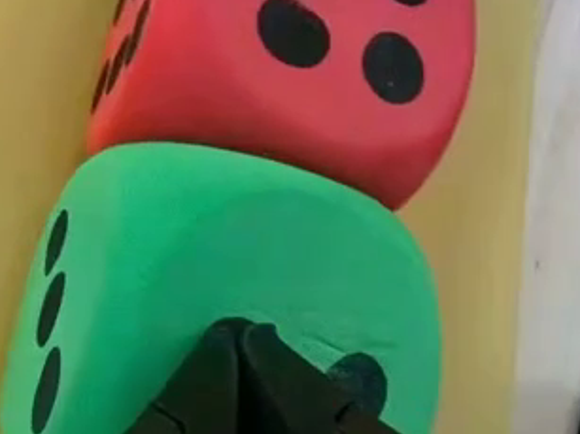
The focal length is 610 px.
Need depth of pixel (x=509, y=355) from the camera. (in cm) Around 25.5 cm.
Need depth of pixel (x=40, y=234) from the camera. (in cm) Around 16.9 cm.
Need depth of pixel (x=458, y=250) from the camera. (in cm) Around 24.8 cm.
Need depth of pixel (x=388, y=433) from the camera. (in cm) Around 6.9 cm.
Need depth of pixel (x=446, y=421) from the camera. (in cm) Around 23.3 cm.
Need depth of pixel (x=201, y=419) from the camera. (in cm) Around 6.9 cm.
